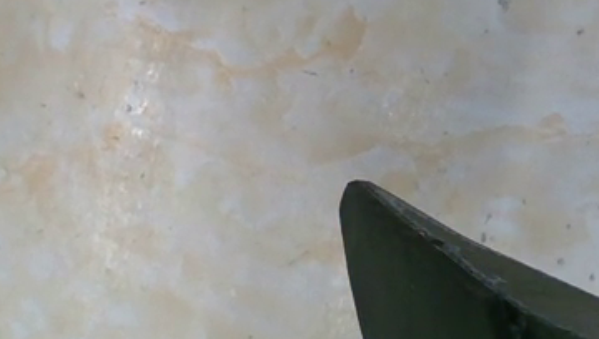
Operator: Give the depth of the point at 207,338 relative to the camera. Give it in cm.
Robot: 31.3 centimetres.
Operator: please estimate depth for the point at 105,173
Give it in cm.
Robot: The point at 105,173 sits about 32.1 centimetres away.
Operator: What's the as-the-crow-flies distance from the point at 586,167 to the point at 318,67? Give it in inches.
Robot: It comes to 3.9 inches.
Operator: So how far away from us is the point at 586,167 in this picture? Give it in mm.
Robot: Looks like 263 millimetres.
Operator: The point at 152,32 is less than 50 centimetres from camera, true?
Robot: Yes.
